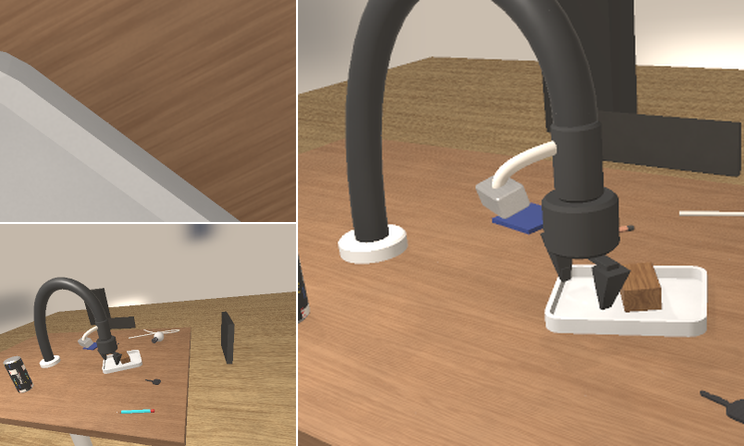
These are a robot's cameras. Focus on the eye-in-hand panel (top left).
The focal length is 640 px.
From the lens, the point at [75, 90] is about 0.134 meters away.
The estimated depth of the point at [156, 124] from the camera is 0.136 meters.
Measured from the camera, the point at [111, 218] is 0.138 meters away.
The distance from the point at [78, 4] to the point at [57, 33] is 0.007 meters.
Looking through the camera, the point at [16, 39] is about 0.130 meters away.
